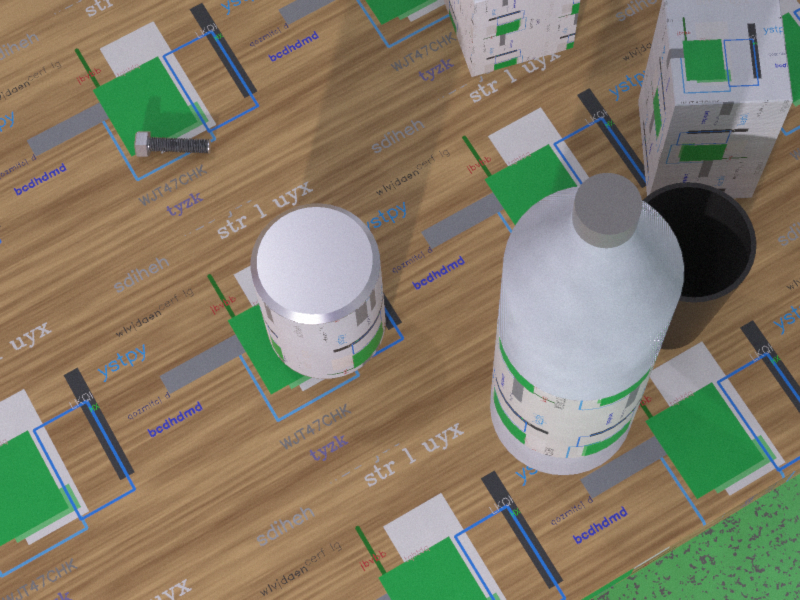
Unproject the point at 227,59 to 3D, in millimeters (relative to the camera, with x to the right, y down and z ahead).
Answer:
(-115, -161, 1134)

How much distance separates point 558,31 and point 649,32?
0.234 feet

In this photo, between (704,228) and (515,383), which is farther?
(704,228)

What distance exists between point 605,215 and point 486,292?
0.324m

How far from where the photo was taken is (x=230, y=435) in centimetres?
104.4

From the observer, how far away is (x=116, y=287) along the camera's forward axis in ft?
3.542

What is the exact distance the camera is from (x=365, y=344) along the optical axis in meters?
1.022

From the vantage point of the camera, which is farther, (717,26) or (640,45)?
(640,45)

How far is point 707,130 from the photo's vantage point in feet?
3.265

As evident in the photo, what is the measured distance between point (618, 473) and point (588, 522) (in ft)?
0.117

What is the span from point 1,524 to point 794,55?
0.593 m

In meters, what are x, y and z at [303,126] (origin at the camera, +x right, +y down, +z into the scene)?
(-0.063, -0.114, 1.116)

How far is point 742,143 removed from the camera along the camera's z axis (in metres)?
1.014

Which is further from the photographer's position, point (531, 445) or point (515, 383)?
point (531, 445)

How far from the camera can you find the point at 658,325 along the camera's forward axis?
2.672 ft

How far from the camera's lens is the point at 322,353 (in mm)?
1004

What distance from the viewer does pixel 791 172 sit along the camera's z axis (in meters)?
1.097
